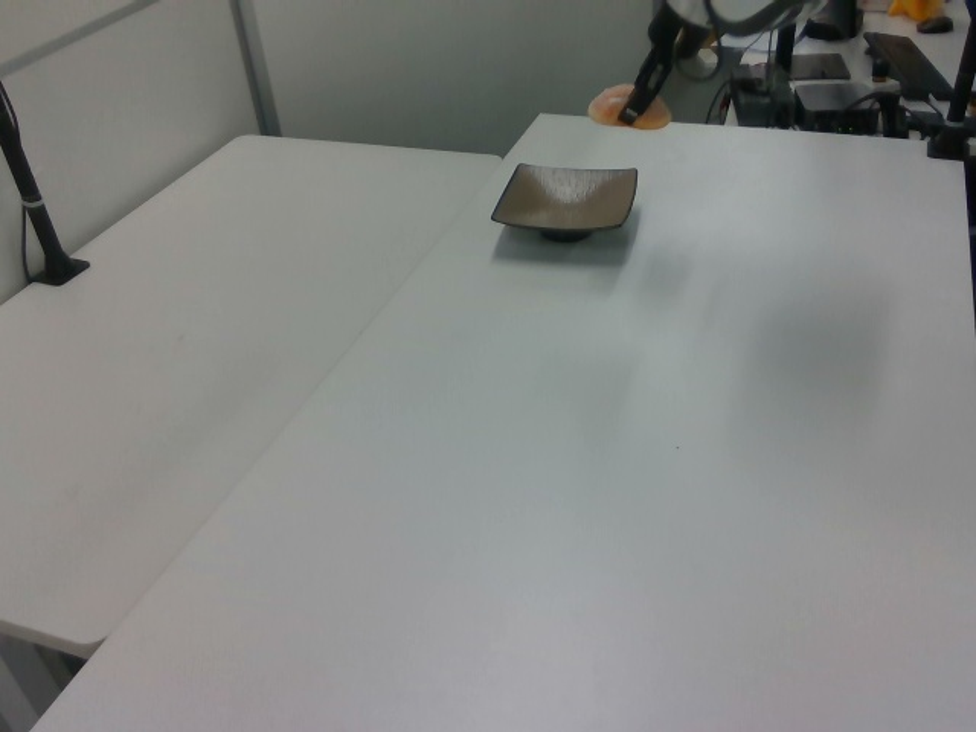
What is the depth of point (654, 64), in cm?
123.3
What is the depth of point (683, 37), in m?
1.200
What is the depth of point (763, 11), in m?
1.023
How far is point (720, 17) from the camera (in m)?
1.053
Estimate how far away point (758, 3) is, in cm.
101.9
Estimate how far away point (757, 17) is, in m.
1.030
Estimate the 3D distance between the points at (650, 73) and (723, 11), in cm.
20.8
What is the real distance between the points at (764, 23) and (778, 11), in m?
0.020
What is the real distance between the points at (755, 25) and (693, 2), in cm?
14.7
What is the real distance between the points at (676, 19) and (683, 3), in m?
0.031
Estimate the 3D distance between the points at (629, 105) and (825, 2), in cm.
29.5
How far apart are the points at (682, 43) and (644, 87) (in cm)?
7.2
